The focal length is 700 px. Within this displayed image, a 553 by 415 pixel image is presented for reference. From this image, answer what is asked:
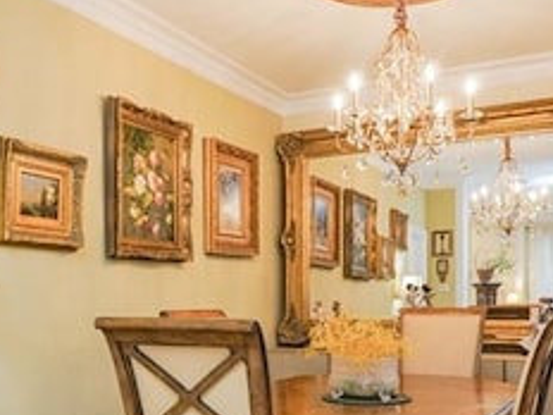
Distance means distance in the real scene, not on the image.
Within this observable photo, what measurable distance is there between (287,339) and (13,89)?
9.09ft

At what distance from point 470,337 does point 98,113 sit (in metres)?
2.14

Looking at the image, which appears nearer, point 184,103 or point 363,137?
point 363,137

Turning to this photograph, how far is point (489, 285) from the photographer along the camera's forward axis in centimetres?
484

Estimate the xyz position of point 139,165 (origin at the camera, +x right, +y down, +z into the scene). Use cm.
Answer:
(-73, -21, 370)

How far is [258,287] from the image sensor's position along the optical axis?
4890 millimetres

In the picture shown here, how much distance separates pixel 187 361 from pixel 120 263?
1994mm

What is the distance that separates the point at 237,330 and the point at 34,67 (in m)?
2.07

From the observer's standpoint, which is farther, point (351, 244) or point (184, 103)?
point (351, 244)

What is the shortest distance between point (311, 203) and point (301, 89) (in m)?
0.82

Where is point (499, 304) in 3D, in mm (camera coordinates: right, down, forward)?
(1514, 677, 4776)

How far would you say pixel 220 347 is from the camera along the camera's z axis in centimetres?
158

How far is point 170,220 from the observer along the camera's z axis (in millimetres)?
3919

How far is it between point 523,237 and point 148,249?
2.53m

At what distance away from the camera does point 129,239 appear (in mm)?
3566

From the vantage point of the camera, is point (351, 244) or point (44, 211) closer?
point (44, 211)

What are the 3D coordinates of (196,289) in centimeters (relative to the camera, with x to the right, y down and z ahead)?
(-49, 51, 419)

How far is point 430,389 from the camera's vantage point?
278cm

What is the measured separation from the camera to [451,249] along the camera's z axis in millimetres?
5089

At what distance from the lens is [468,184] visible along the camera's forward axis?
4988 millimetres

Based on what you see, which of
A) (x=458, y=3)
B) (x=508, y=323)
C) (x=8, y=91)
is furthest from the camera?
(x=508, y=323)

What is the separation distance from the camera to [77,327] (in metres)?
3.21

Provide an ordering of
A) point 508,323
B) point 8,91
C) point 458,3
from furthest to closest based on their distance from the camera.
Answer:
1. point 508,323
2. point 458,3
3. point 8,91
